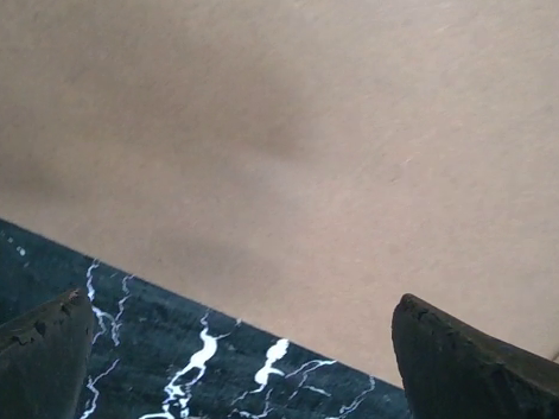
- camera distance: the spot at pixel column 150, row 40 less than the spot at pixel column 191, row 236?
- Yep
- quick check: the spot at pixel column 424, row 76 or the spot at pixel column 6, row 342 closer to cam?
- Between the spot at pixel column 424, row 76 and the spot at pixel column 6, row 342, the one closer to the camera is the spot at pixel column 6, row 342.
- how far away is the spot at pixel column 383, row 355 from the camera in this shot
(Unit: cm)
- The spot at pixel column 383, row 355 sits 25.0 cm from the camera.
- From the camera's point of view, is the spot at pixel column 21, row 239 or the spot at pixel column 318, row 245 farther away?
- Ranking the spot at pixel column 318, row 245 and the spot at pixel column 21, row 239 by depth, the farther comes out as the spot at pixel column 318, row 245.
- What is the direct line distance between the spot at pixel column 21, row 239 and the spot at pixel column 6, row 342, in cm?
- The segment joining the spot at pixel column 21, row 239 and the spot at pixel column 6, row 342 has a length of 9.4 cm.
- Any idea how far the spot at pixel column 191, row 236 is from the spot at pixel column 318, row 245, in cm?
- The spot at pixel column 191, row 236 and the spot at pixel column 318, row 245 are 5.2 cm apart.
